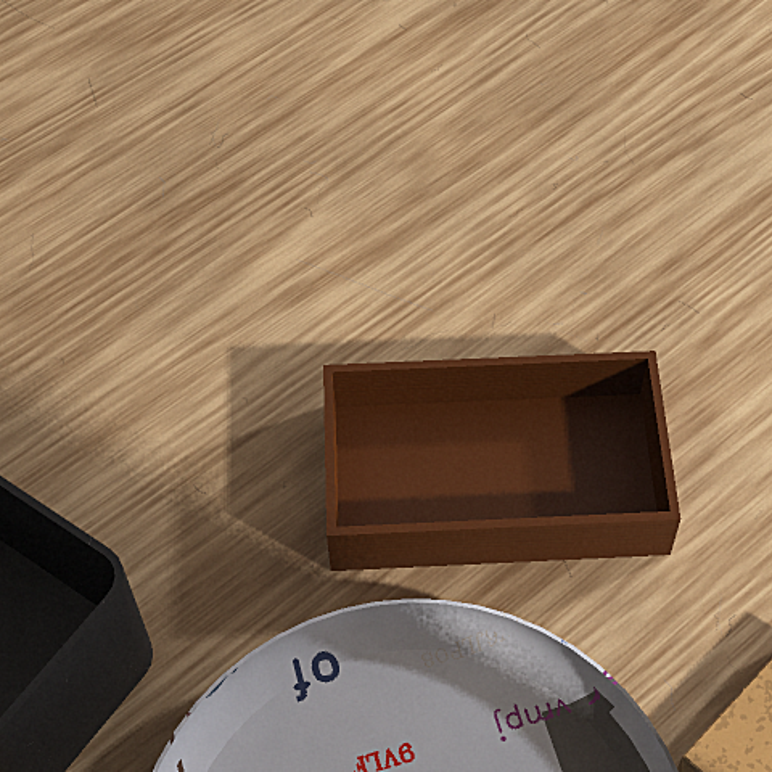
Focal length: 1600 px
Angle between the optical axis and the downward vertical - 32 degrees
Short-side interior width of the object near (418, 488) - 5 cm
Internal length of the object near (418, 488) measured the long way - 10 cm
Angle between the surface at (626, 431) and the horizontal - 0 degrees
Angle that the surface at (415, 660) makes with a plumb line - 90 degrees
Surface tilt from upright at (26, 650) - 90 degrees
